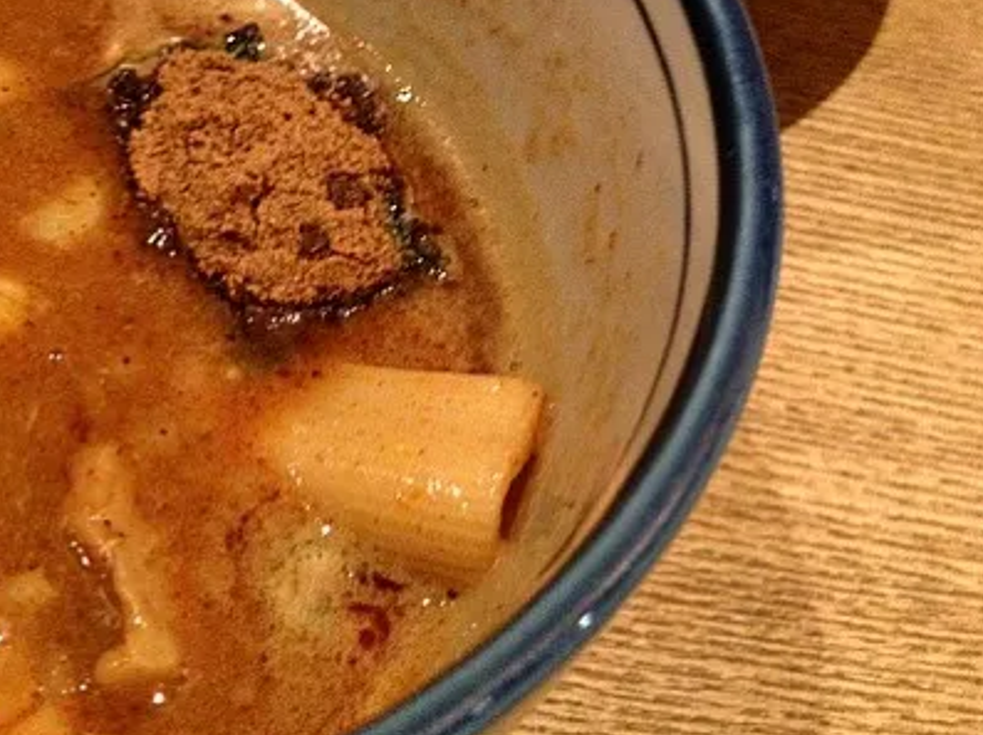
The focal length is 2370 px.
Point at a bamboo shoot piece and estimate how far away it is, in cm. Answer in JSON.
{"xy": [409, 459], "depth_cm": 27.7}
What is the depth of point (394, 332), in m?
0.301
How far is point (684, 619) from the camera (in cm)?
31.2
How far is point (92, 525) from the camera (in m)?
0.275
